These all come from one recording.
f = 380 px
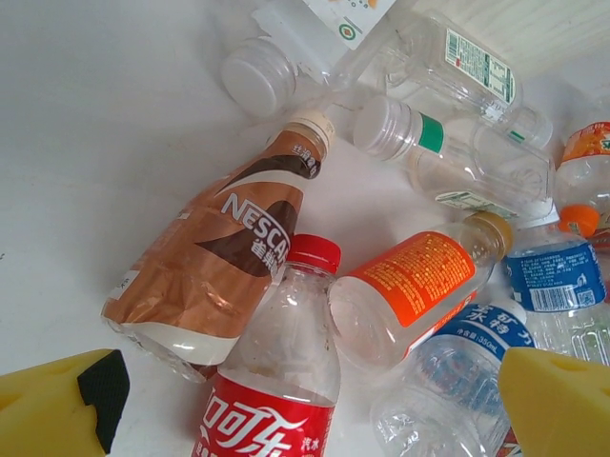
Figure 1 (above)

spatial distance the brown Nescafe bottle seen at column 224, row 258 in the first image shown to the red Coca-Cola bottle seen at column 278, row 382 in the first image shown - 6 cm
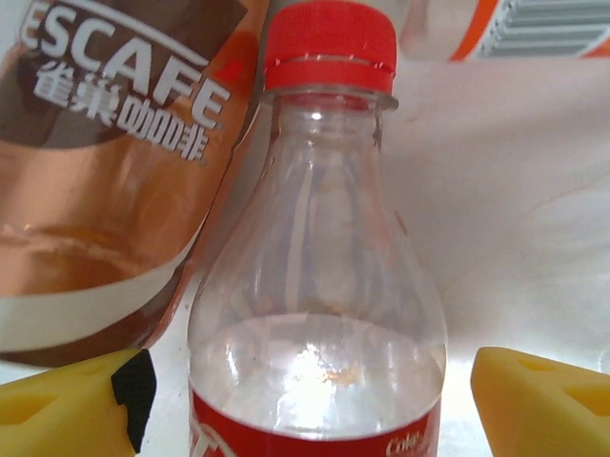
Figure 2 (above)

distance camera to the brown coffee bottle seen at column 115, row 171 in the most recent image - 7 cm
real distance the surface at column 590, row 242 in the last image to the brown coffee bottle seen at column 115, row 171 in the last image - 13 cm
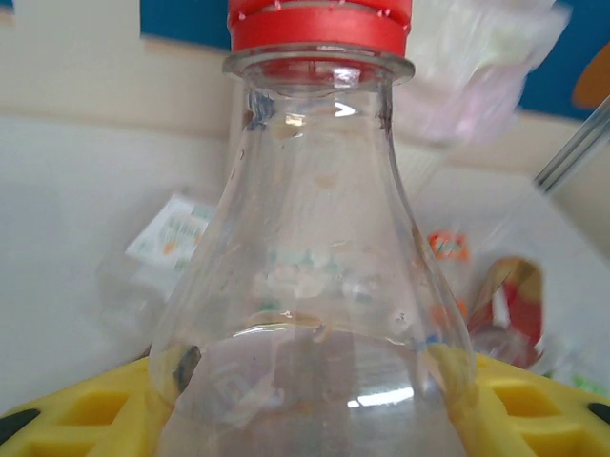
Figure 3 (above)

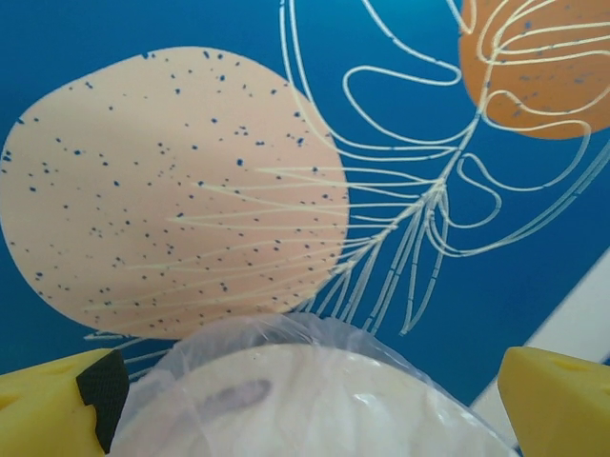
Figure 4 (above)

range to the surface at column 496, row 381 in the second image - 8 cm
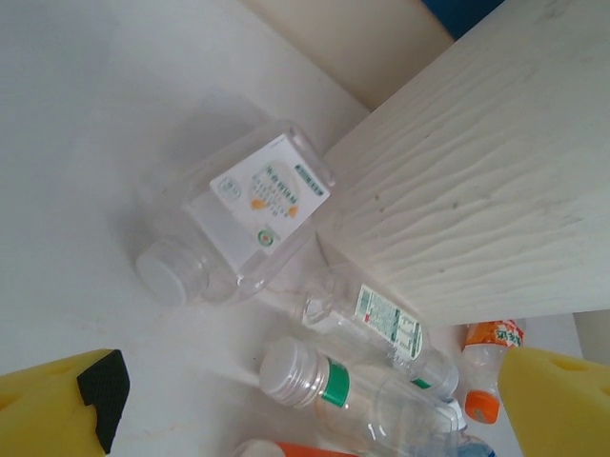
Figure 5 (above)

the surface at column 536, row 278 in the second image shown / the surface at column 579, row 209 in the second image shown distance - 2 cm
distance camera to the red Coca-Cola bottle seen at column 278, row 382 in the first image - 17 cm
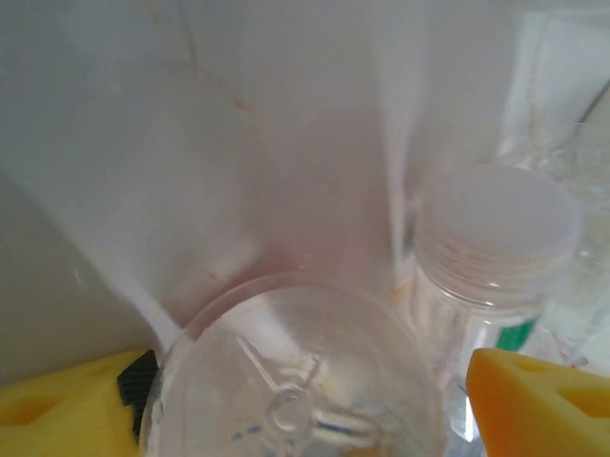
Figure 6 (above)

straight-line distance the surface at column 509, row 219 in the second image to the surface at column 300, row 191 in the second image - 7 cm
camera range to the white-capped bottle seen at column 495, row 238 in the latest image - 9 cm
